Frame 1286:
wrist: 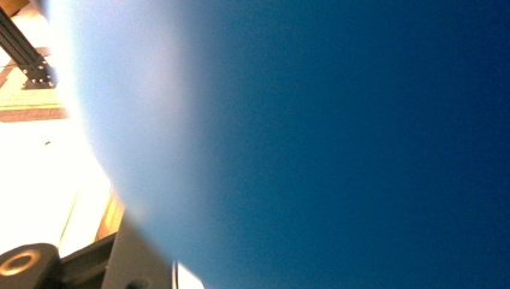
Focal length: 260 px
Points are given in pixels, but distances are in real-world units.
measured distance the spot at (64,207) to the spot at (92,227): 43 mm
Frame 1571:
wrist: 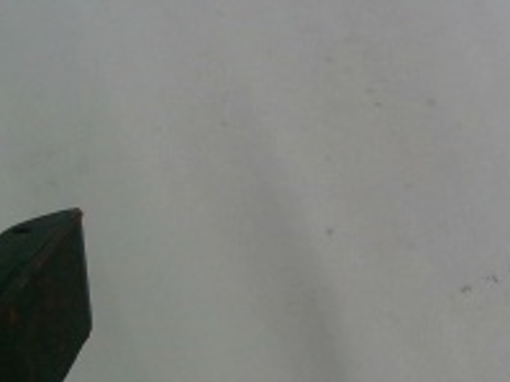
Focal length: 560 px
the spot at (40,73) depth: 221 mm
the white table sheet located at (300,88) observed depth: 220 mm
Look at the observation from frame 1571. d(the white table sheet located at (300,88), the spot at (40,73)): 103 mm
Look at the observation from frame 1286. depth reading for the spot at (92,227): 333 mm
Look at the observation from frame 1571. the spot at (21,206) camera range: 217 mm
